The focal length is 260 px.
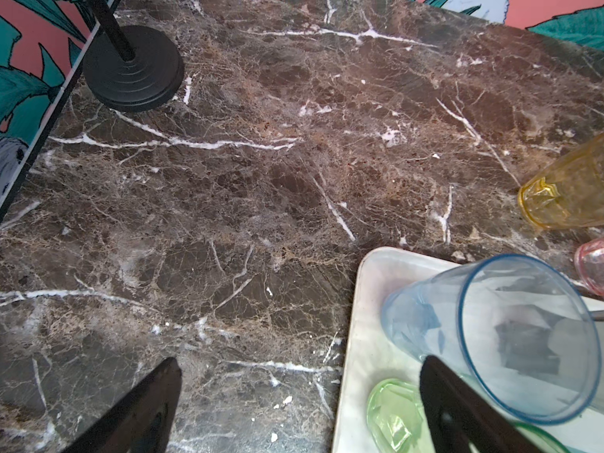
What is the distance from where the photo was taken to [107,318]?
0.26 m

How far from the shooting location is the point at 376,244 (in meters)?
0.30

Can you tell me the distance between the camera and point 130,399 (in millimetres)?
74

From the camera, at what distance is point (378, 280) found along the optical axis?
0.29 metres

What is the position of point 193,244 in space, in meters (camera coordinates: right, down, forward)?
(-0.116, 0.018, 0.281)

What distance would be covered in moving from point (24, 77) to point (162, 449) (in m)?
0.44

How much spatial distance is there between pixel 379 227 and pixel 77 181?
0.34 m

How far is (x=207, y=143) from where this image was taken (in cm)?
31.3

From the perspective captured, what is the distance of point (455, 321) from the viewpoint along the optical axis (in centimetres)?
14.7

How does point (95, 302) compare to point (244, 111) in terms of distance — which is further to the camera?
point (244, 111)

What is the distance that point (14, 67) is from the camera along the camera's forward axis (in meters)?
0.30

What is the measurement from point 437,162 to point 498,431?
327mm

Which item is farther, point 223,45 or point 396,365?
point 223,45

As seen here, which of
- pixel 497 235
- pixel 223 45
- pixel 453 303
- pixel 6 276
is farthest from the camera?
pixel 223 45

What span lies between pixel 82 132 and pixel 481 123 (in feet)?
1.66

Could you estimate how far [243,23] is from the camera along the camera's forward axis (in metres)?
0.36

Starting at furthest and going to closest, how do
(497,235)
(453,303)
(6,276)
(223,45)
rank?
(223,45) → (497,235) → (6,276) → (453,303)

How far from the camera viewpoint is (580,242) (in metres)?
0.33

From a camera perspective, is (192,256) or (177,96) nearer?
(192,256)

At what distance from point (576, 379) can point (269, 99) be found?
357 millimetres

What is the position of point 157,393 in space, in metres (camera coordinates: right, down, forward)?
(-0.044, 0.048, 0.081)

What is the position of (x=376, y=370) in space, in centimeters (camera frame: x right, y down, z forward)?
(7.4, 13.3, 26.5)

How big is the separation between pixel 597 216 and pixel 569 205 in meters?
0.02
